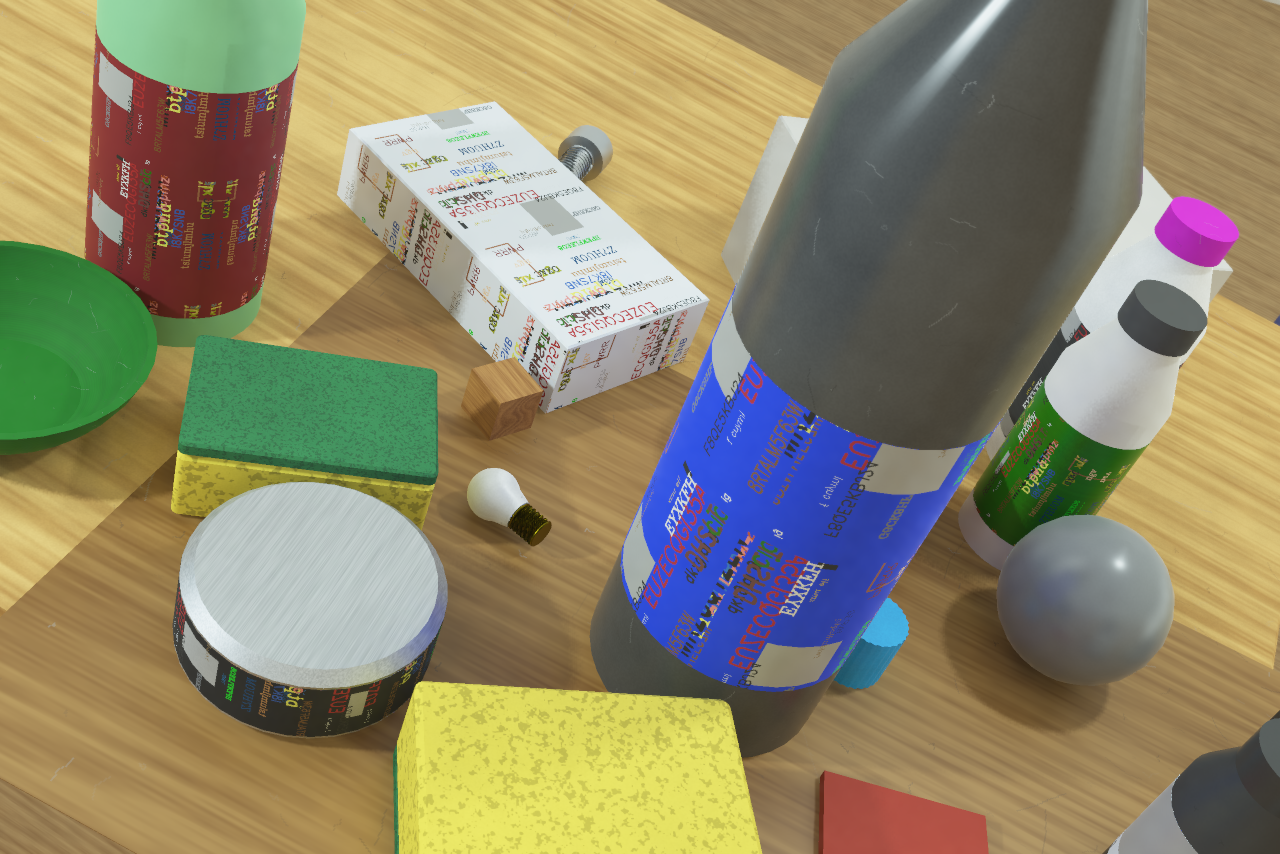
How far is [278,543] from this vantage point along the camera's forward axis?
0.46m

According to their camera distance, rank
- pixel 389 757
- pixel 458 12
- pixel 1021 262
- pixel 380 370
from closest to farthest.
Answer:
pixel 1021 262 → pixel 389 757 → pixel 380 370 → pixel 458 12

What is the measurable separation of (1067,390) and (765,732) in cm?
18.6

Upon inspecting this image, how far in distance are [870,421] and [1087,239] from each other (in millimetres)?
75

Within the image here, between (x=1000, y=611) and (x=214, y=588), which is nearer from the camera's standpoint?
(x=214, y=588)

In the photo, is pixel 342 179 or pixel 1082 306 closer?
pixel 1082 306

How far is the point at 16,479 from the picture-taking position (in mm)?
489

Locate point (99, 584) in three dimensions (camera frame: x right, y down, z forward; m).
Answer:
(-0.178, 0.052, 0.468)

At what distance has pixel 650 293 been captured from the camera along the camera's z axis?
2.006ft

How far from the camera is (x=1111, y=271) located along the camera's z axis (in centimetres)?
59.9

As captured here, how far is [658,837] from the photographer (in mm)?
416

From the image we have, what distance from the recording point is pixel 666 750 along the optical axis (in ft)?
1.44

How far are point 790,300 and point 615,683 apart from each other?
0.568 feet

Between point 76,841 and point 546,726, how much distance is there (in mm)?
1008

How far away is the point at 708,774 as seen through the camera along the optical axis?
1.435ft

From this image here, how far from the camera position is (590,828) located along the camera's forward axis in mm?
411

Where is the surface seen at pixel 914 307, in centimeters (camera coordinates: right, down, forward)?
(7.0, -3.0, 36.1)
